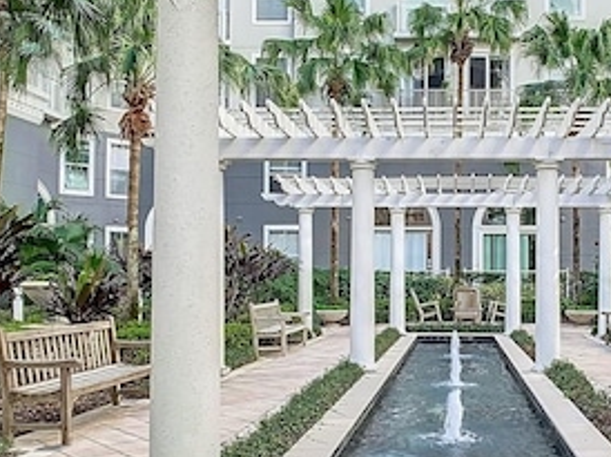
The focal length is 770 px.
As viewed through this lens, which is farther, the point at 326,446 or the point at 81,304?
the point at 81,304

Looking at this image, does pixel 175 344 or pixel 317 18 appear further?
pixel 317 18

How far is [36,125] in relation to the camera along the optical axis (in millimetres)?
21109

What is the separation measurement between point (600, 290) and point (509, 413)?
8277 millimetres

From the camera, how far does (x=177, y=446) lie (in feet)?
13.5

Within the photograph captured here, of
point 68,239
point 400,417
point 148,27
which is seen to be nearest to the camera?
point 400,417

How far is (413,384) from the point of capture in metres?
10.6

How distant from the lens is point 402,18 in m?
23.1

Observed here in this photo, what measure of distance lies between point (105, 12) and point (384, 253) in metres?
13.0

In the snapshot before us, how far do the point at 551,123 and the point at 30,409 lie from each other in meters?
7.05

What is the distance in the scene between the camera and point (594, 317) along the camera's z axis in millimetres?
17896

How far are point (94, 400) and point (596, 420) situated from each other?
5514 mm

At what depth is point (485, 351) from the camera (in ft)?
48.9

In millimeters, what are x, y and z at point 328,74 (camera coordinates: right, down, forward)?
(654, -3630, 19019)

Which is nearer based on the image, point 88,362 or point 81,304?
point 88,362

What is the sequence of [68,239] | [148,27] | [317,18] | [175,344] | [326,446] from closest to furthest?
[175,344], [326,446], [148,27], [68,239], [317,18]

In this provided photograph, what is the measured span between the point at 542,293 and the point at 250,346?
4.91 m

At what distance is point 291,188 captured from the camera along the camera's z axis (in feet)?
50.6

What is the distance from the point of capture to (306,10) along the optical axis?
62.8ft

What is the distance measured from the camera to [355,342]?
11286 millimetres

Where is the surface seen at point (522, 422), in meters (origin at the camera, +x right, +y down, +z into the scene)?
(2.30, 2.07, 7.81)

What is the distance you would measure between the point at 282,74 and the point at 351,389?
10.3 metres

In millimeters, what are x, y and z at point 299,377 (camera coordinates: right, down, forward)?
(-49, 2020, 10450)
